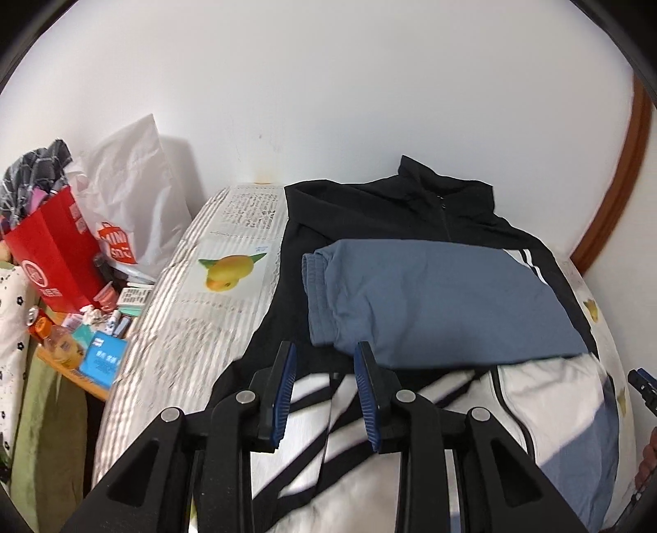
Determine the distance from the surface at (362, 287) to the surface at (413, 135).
approximately 283 mm
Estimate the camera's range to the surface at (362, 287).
approximately 247 mm
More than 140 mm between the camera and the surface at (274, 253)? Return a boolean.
true
